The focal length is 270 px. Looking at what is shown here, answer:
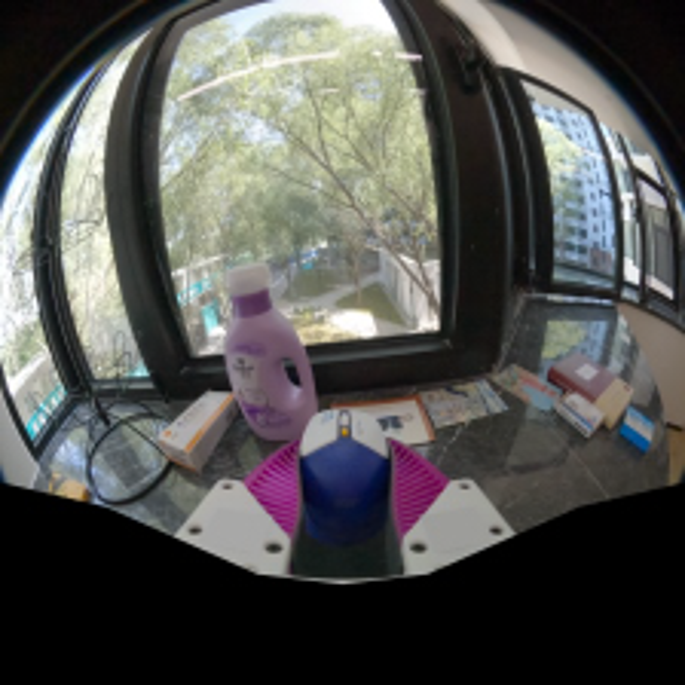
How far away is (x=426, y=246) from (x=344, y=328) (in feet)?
0.730

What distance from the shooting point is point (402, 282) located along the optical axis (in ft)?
1.584

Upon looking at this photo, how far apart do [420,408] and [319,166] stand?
0.452 meters

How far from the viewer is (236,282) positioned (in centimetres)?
31.1

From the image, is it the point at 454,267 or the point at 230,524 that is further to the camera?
the point at 454,267

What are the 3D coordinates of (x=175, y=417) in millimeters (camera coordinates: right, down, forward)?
(-350, 159, 464)

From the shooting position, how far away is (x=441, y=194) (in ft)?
1.239

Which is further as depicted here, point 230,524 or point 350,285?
point 350,285

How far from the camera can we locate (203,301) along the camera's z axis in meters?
0.481

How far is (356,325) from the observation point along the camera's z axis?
1.688 ft

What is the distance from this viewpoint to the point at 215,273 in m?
0.460

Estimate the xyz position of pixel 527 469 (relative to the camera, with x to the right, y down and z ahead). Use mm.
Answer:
(259, 180, 274)

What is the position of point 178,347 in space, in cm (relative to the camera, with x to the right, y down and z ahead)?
(-34.1, 1.1, 48.2)

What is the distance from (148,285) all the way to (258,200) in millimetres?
256

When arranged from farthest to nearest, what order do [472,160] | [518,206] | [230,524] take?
1. [518,206]
2. [472,160]
3. [230,524]

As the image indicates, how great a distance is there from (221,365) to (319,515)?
438mm

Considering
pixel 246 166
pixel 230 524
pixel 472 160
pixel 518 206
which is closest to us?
pixel 230 524

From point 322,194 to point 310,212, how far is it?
39mm

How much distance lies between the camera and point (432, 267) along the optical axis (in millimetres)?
471

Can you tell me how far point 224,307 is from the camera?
48.8 cm

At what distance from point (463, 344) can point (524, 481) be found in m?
0.282

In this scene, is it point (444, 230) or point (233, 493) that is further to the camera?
point (444, 230)

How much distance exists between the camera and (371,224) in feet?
1.432
